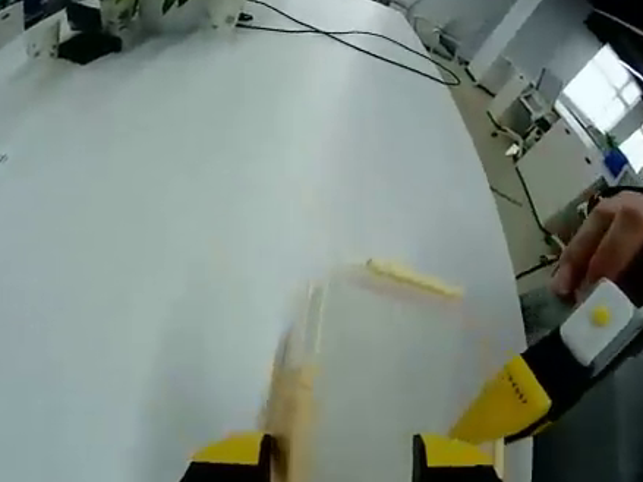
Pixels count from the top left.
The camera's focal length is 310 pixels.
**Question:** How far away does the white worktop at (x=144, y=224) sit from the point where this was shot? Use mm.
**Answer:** The white worktop at (x=144, y=224) sits about 203 mm away.

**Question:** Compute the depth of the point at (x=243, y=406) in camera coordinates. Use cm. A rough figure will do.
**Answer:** The depth is 16 cm.

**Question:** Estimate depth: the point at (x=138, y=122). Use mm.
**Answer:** 262 mm.

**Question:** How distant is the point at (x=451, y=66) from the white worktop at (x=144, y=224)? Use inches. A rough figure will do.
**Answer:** It comes to 200 in.

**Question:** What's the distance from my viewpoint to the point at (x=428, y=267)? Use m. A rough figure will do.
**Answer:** About 0.27 m from the camera.

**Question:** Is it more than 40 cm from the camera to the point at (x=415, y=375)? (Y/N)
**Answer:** N

